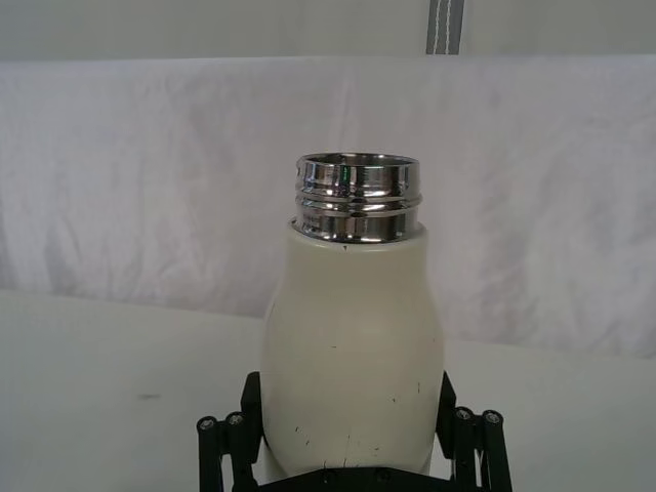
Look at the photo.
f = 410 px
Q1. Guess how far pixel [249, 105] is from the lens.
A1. 489 mm

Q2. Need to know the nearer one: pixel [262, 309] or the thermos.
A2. the thermos

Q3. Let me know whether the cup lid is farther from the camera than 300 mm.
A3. not in this picture

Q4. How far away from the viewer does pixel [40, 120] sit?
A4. 551 mm

